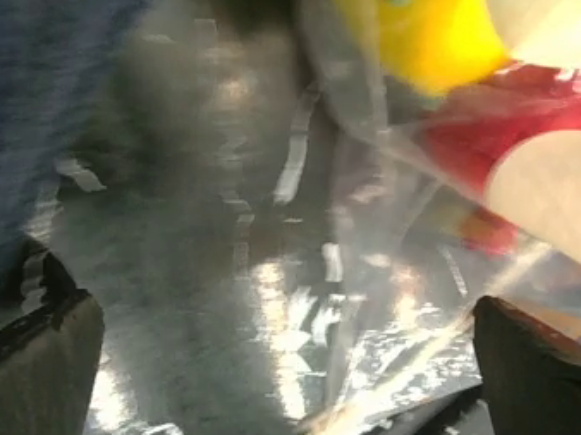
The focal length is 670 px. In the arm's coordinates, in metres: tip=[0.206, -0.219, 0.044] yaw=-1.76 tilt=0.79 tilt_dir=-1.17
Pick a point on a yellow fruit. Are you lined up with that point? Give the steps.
Yellow fruit: pixel (437, 42)
Where the gripper would land if it went straight down: (202, 245)
Gap right in the picture ≈ 0.030 m
Gap up in the picture ≈ 0.057 m
Picture right, in the arm's axes = (cos(yaw), sin(yaw)) = (cos(-1.76), sin(-1.76)) = (-0.188, -0.982)
Picture up, in the arm's axes = (-sin(yaw), cos(yaw)) = (0.982, -0.188)
Move = gap right × picture right + gap up × picture up = 0.030 × (-0.188, -0.982) + 0.057 × (0.982, -0.188) = (0.050, -0.040) m
Goal = tip + move = (0.206, -0.219) + (0.050, -0.040) = (0.256, -0.259) m
Distance to move = √(0.050² + (-0.040)²) = 0.064 m
Lined up (within 0.02 m)? 0.064 ≥ 0.02, so no
